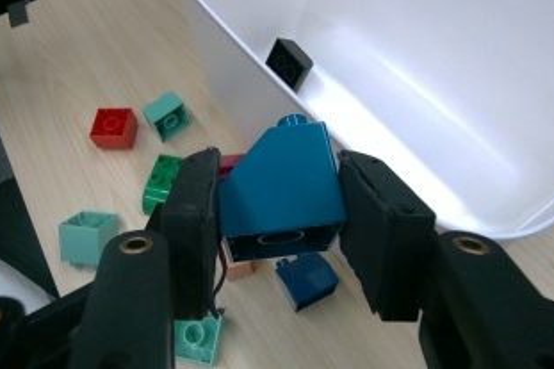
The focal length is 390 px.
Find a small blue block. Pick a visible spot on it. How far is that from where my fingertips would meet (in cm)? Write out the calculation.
Where the fingertips would meet: at (275, 177), depth ≈ 11.2 cm
Small blue block: at (307, 275), depth ≈ 24.6 cm
Ahead = object depth − fingertip depth = 24.6 − 11.2 = 13.4 cm
Right of the fingertips ≈ 3.1 cm
Down from the fingertips ≈ 7.0 cm
Distance = √(ahead² + right² + down²) = √(13.4² + 3.1² + 7.0²) = 15.4 cm
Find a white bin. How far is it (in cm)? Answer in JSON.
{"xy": [458, 34], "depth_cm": 29.3}
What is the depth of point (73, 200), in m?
0.32
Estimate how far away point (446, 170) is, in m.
0.30
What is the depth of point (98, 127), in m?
0.34
